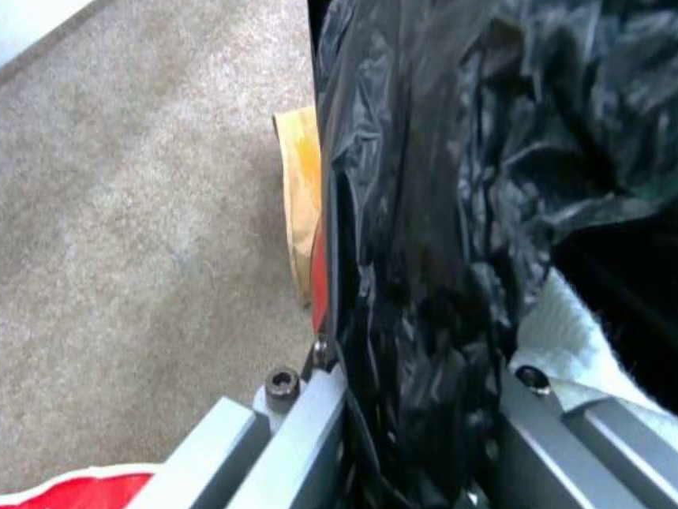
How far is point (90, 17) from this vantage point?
19.56 inches

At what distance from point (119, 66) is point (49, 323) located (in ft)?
0.89

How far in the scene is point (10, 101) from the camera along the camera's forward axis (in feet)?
1.36

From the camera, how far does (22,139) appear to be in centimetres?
40.0

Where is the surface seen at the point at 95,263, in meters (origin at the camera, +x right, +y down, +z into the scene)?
(-0.233, 0.006, 0.369)

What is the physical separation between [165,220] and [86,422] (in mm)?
166

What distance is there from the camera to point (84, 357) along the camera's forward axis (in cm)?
33.1

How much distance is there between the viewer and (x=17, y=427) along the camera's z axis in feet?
0.97

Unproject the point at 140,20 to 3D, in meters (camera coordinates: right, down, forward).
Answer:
(-0.275, -0.244, 0.538)

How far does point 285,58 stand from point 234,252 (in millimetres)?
299

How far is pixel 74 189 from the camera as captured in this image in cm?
39.6

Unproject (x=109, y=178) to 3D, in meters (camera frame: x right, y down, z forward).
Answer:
(-0.247, -0.061, 0.414)

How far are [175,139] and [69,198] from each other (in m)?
0.12

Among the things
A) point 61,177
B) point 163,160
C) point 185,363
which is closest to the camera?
point 185,363

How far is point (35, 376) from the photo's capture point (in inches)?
12.32

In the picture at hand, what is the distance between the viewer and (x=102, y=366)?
33.2 cm

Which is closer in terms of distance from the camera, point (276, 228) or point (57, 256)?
point (57, 256)

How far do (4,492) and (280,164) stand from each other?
349 millimetres

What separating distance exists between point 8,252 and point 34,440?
13.8cm

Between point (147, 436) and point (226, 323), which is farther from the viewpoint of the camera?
point (226, 323)

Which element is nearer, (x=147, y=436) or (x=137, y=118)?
(x=147, y=436)

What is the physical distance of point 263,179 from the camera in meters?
0.48

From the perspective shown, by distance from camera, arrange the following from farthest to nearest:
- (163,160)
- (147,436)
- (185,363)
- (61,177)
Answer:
1. (163,160)
2. (61,177)
3. (185,363)
4. (147,436)
